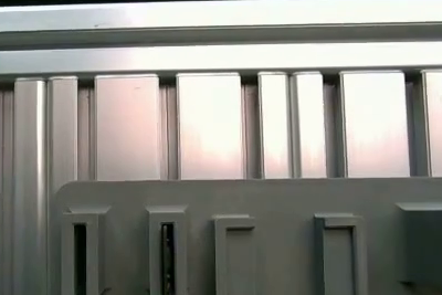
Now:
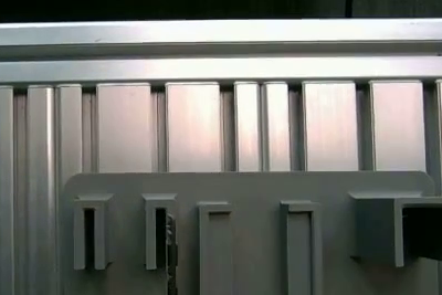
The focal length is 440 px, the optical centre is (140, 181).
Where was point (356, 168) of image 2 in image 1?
[407, 174]
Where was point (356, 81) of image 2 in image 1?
[405, 70]
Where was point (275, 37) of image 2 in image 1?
[307, 19]
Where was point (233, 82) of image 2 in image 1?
[257, 72]
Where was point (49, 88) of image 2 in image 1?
[39, 82]
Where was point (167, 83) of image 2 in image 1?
[178, 74]
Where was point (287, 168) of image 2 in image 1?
[323, 174]
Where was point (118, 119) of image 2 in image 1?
[120, 117]
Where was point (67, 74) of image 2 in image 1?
[62, 65]
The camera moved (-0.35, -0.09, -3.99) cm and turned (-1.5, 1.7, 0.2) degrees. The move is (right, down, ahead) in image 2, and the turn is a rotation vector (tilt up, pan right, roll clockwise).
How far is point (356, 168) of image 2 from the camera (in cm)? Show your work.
In image 1: (407, 174)
Lens distortion: small
Corrected for the turn = (407, 174) rotated by (1.5, -1.7, -0.2) degrees = (390, 162)
Parallax in x = 390 − 356 = 34 px
Pixels from centre = 390 − 140 = 250 px
Depth = (focal length × move right − pixels from centre × move ahead) ÷ parallax = (440 × (-0.35) − 250 × (-3.99)) ÷ 34 = (-154 − (-997.5)) ÷ 34 = 843.5 ÷ 34 = 24.8 cm
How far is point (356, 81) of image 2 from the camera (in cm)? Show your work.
In image 1: (405, 70)
Lens distortion: small
Corrected for the turn = (405, 70) rotated by (1.5, -1.7, -0.2) degrees = (389, 59)
Parallax in x = 389 − 356 = 33 px
Pixels from centre = 389 − 140 = 249 px
Depth = (focal length × move right − pixels from centre × move ahead) ÷ parallax = (440 × (-0.35) − 249 × (-3.99)) ÷ 33 = (-154 − (-993.51)) ÷ 33 = 839.51 ÷ 33 = 25.4 cm
